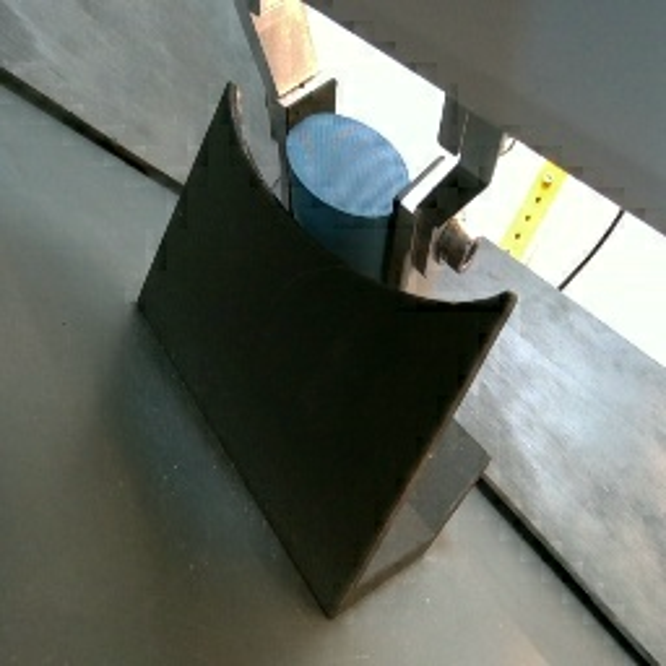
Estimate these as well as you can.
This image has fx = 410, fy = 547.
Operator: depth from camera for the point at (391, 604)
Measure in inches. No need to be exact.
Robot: The camera sees the point at (391, 604) at a depth of 5in.
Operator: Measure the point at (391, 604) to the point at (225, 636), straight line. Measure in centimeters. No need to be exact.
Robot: The segment joining the point at (391, 604) and the point at (225, 636) has a length of 6cm.
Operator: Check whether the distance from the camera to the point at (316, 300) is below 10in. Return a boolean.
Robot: True
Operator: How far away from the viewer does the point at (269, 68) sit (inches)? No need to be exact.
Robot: In camera coordinates, the point at (269, 68) has a depth of 5in.
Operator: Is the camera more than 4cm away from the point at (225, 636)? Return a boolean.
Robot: True
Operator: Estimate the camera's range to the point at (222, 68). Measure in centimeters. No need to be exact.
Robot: The z-distance from the camera to the point at (222, 68) is 44cm.
